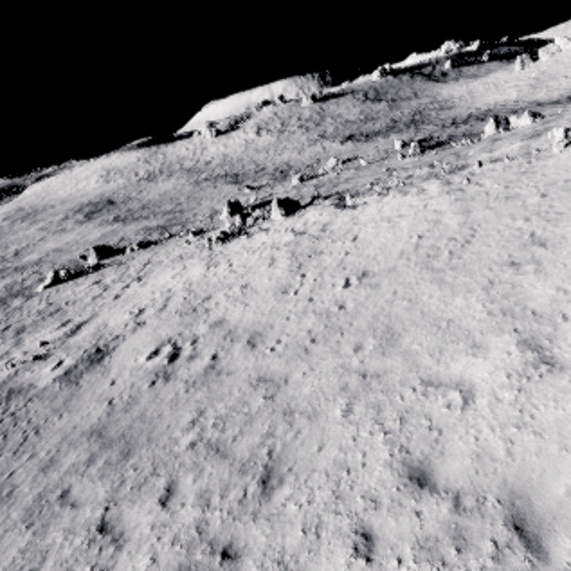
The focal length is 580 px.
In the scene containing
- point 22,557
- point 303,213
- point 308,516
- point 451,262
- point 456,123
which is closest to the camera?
point 308,516

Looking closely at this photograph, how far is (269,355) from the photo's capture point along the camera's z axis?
1371cm

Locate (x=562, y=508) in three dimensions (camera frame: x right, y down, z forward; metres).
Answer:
(3.16, 2.53, 6.35)

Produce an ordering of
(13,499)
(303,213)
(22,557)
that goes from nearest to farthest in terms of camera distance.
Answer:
(22,557), (13,499), (303,213)

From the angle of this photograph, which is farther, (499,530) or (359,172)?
(359,172)

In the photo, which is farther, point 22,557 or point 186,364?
point 186,364

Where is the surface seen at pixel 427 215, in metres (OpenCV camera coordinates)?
(4.72, -2.32, 18.44)

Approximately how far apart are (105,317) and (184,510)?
52.4ft

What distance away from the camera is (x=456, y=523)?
6.87 metres

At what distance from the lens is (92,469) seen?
1206cm

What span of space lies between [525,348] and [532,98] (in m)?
72.2

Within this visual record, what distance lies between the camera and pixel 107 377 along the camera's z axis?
55.6 ft

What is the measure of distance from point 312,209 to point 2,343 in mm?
15702

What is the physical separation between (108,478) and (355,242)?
1105cm

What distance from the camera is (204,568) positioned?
8.10m

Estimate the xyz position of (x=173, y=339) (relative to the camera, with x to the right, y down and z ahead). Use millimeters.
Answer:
(-3247, 1583, 17808)

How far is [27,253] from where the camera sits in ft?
215

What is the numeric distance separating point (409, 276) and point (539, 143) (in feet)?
32.7

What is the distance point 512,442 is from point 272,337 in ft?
25.7

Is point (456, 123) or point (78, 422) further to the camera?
point (456, 123)

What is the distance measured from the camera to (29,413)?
649 inches

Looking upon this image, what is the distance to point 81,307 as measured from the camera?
95.1 feet

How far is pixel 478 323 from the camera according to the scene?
1076 centimetres
